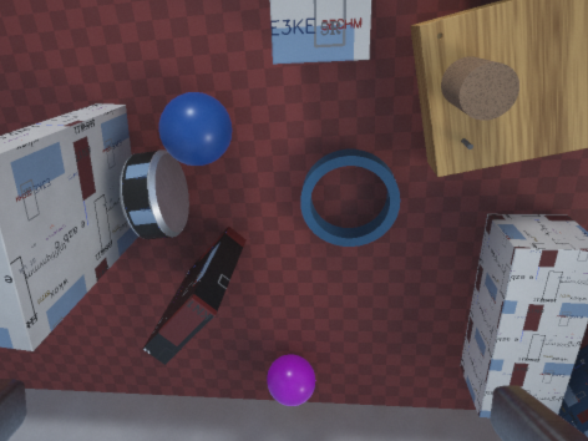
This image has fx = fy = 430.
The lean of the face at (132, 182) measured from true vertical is 53°.
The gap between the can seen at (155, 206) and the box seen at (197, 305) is 3.7 cm.
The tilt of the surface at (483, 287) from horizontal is 90°.
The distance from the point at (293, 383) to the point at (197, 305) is 19.7 cm.
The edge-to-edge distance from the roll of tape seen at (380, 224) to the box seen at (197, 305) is 7.5 cm.
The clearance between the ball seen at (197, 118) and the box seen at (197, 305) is 8.1 cm.
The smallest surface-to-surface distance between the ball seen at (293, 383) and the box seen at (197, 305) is 12.4 cm.
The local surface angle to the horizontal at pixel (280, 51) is 0°.
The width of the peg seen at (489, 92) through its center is 3.8 cm.
